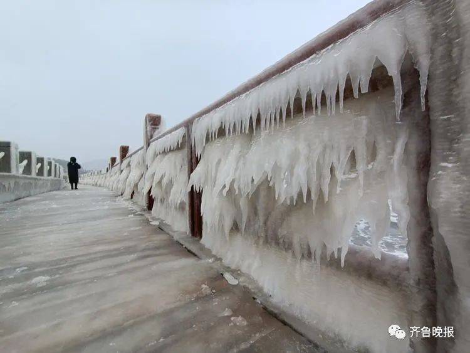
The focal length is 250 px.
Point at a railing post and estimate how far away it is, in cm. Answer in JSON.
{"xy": [193, 193], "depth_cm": 264.0}
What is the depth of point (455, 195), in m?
1.009
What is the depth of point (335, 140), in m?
1.320
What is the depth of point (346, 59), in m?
1.217
